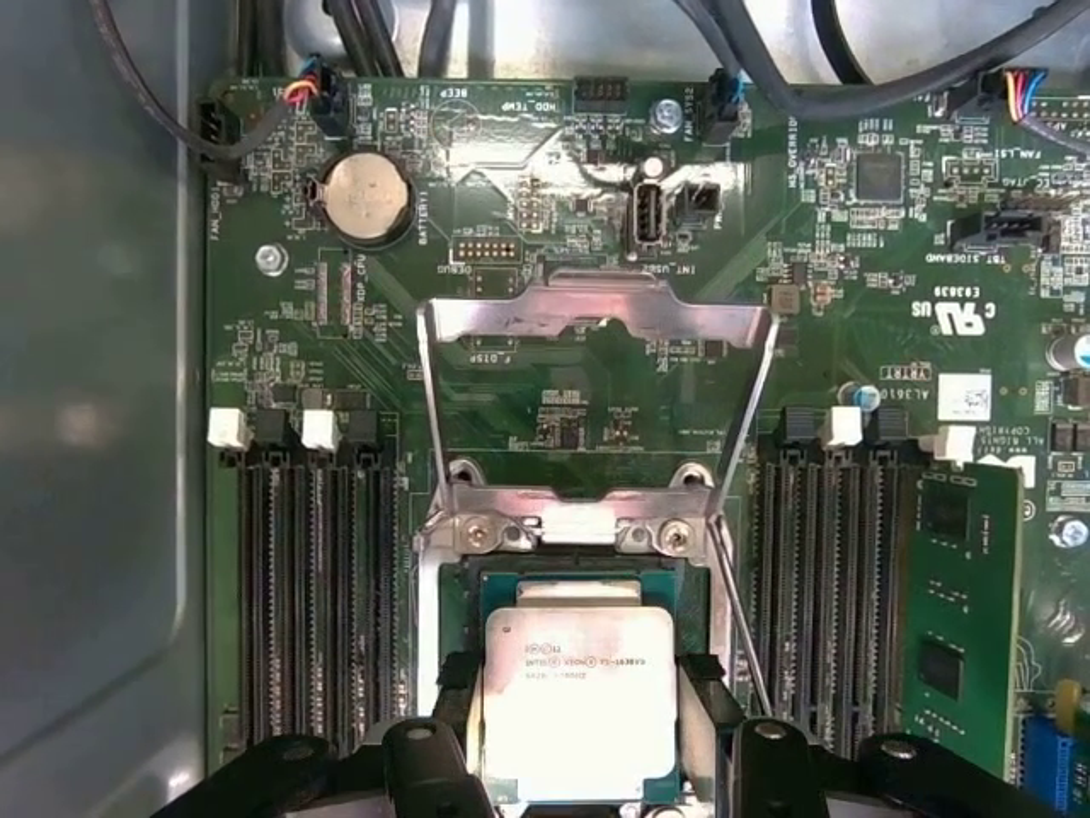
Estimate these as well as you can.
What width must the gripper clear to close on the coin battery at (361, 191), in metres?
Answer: 0.021
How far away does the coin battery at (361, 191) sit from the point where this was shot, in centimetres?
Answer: 15.6
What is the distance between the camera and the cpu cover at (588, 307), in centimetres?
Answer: 16.2
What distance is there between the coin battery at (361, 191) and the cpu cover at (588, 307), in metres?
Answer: 0.059
